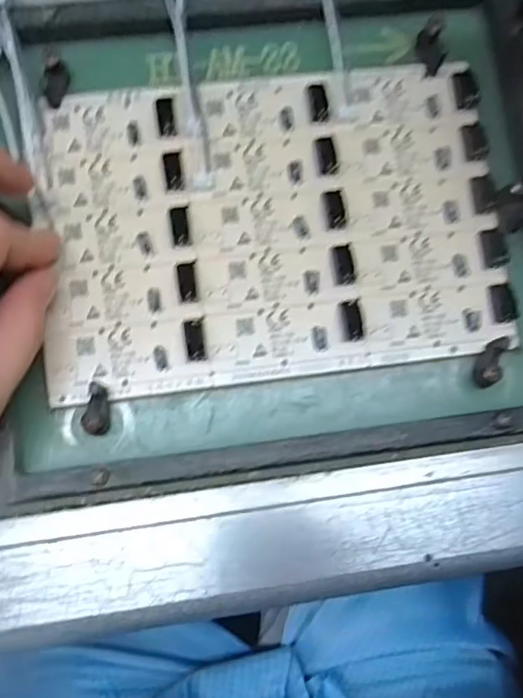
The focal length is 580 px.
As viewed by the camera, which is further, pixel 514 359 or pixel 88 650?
pixel 88 650

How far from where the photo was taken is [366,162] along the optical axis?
0.855 ft

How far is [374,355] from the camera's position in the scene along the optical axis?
0.243m

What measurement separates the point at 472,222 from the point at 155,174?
13.7cm

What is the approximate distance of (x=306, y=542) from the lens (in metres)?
0.216

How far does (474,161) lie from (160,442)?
182 millimetres

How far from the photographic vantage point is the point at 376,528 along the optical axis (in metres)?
0.218

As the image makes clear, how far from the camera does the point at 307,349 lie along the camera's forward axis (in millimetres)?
242

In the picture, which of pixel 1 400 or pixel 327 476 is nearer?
pixel 1 400

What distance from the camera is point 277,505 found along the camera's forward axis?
0.724ft

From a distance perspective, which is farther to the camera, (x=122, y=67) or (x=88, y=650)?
(x=88, y=650)

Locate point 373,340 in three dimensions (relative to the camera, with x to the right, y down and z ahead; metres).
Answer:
(0.047, -0.003, 0.244)

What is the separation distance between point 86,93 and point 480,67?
17.3 centimetres

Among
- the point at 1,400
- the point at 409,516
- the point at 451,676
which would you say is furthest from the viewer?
the point at 451,676

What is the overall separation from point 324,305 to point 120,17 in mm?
148

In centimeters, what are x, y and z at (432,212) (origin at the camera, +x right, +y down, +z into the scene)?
(7.4, -5.8, 25.8)

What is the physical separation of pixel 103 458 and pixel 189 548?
50mm

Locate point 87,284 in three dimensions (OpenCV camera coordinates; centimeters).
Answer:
(-7.1, -2.6, 24.2)

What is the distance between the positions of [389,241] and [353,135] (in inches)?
1.94

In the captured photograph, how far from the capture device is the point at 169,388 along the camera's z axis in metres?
0.235

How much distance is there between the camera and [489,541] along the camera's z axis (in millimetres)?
219

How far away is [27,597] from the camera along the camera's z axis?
0.205 m

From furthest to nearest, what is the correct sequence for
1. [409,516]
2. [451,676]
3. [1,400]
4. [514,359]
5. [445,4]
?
[451,676] → [445,4] → [514,359] → [409,516] → [1,400]
